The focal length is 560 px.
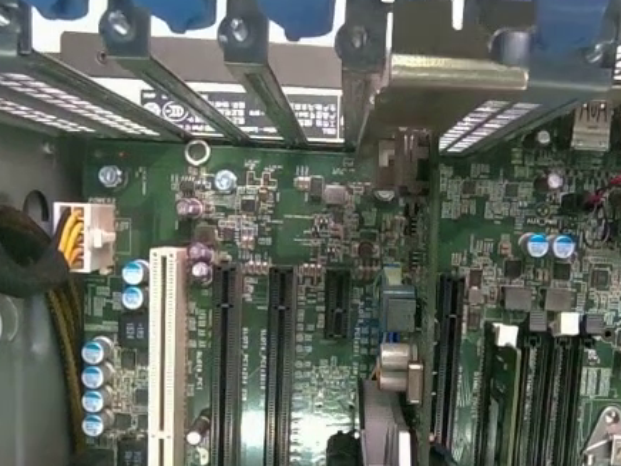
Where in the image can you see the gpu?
(390, 426)

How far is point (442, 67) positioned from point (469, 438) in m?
0.16

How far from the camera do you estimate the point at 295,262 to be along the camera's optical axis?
0.689ft

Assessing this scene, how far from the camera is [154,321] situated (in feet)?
0.66

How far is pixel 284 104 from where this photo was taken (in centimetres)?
13.8

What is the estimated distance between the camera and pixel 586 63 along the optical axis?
9.5 centimetres

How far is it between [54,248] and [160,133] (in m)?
0.05

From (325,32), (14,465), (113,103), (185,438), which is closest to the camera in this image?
(325,32)

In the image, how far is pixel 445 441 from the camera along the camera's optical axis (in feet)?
0.66

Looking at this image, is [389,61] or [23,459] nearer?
[389,61]

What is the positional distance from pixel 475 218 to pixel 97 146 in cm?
14.1

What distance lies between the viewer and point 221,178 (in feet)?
0.69

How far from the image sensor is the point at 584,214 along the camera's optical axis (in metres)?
0.20

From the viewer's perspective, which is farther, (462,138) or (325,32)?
(462,138)

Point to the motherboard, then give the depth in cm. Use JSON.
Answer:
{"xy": [318, 204], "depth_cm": 20.9}

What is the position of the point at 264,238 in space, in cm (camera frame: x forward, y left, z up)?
(21.1, 1.7, -0.2)

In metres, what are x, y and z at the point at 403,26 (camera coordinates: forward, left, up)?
(0.096, -0.016, 0.034)

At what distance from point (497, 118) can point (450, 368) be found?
104mm

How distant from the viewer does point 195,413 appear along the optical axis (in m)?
0.21
